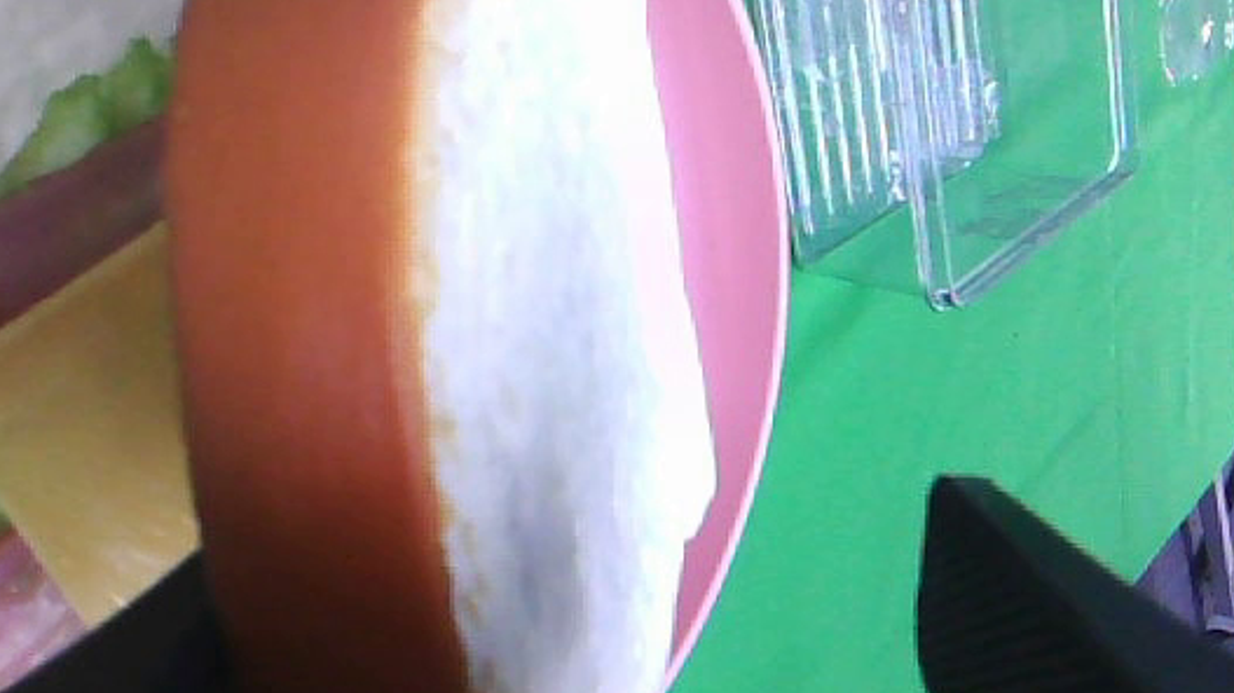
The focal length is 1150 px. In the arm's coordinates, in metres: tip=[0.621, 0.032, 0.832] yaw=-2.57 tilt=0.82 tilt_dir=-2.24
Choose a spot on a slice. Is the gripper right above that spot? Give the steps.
Slice: at (464, 406)
Where the gripper would land: (165, 388)
Offset right in the image: about -0.036 m (measured in the arm's xy plane; from this camera angle, the point appears right of the landing spot)
Offset up in the image: about 0.027 m
Image right, in the arm's axes = (cos(yaw), sin(yaw)) = (cos(-2.57), sin(-2.57)) = (-0.841, -0.541)
Image up, in the arm's axes = (-sin(yaw), cos(yaw)) = (0.541, -0.841)
Move = offset right * image right + offset up * image up = -0.036 * (-0.841, -0.541) + 0.027 * (0.541, -0.841) = (0.045, -0.003) m
New position = tip + move = (0.621, 0.032) + (0.045, -0.003) = (0.666, 0.029) m
Distance to move = sqrt(0.045^2 + (-0.003)^2) = 0.045 m
Lined up (within 0.02 m)? 0.045 >= 0.02, so no
